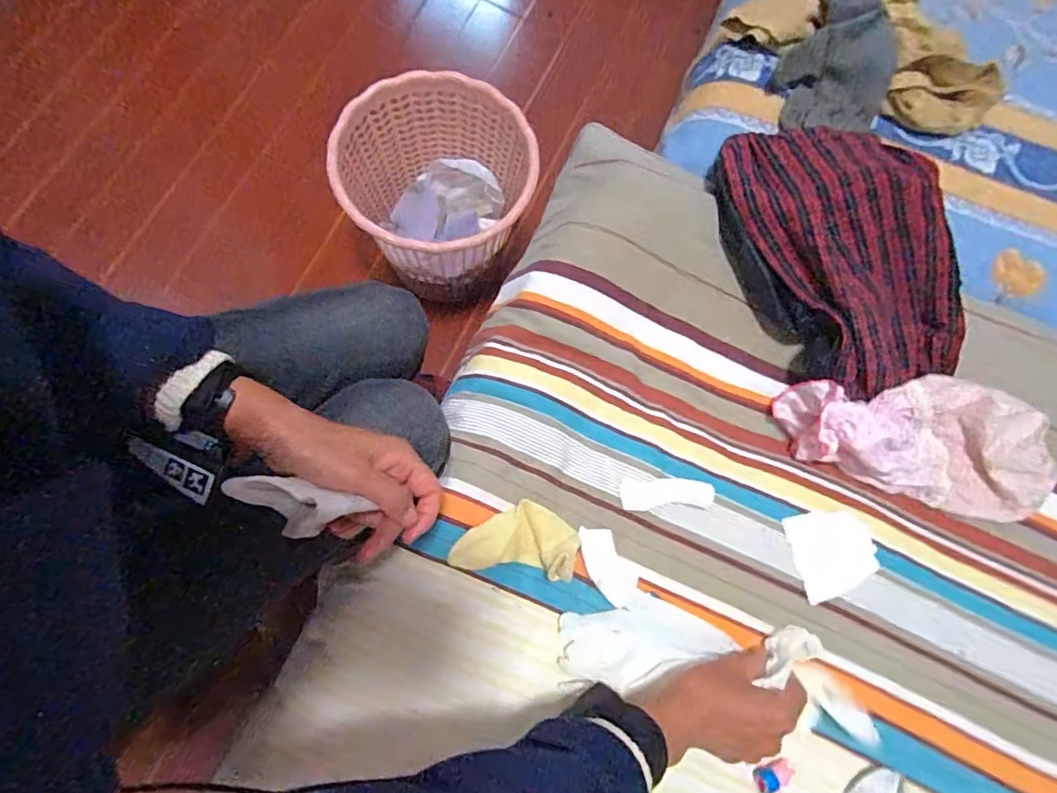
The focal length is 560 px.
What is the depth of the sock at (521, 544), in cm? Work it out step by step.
Edges: (452, 546), (576, 561)
True span ≈ 11.2 cm
Span in pixels = sqrt((576 - 452)^2 + (561 - 546)^2) = 125 px
Depth = focal length * true span / span in pixels = 560 * 11.2 / 125 = 50.2 cm
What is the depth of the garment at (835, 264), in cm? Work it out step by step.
Edges: (848, 130), (850, 398)
True span ≈ 26.2 cm
Span in pixels = sqrt((850 - 848)^2 + (398 - 130)^2) = 268 px
Depth = focal length * true span / span in pixels = 560 * 26.2 / 268 = 54.7 cm
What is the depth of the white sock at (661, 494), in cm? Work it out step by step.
Edges: (618, 495), (715, 493)
True span ≈ 9.1 cm
Span in pixels = sqrt((715 - 618)^2 + (495 - 493)^2) = 97 px
Depth = focal length * true span / span in pixels = 560 * 9.1 / 97 = 52.5 cm
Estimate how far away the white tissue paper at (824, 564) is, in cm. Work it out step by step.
Edges: (810, 511), (841, 596)
True span ≈ 8.3 cm
Span in pixels = sqrt((841 - 810)^2 + (596 - 511)^2) = 90 px
Depth = focal length * true span / span in pixels = 560 * 8.3 / 90 = 51.6 cm
